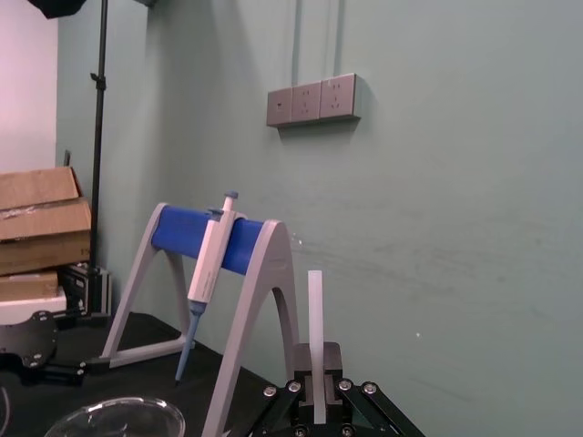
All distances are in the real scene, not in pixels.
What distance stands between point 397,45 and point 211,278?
597 millimetres

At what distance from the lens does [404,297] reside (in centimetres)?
71.0

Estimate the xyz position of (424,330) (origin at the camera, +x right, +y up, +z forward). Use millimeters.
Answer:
(247, -203, 681)

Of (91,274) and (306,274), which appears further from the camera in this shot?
(91,274)

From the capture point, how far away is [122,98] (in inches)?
64.08

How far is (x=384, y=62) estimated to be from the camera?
2.434 ft

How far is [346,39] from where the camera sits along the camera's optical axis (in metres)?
0.81

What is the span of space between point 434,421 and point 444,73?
649 millimetres

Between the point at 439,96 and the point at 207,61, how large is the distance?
813 mm

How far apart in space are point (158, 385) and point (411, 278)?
483 mm

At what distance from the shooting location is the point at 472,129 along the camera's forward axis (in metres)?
0.63

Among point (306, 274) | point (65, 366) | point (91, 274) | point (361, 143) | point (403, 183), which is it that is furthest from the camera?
point (91, 274)

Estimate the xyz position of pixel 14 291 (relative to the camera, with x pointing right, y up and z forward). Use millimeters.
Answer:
(-1232, -296, 1557)

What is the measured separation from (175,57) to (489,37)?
42.83 inches

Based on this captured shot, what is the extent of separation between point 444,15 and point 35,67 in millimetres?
2598

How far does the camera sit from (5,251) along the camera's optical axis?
5.195ft

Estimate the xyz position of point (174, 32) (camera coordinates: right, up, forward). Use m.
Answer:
(-0.448, 0.713, 1.319)

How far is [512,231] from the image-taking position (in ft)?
1.91

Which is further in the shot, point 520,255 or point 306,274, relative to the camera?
point 306,274

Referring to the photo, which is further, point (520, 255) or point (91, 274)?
point (91, 274)

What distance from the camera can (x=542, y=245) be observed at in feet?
1.82

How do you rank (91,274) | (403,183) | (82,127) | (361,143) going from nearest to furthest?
1. (403,183)
2. (361,143)
3. (91,274)
4. (82,127)

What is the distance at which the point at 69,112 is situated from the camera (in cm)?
219.2
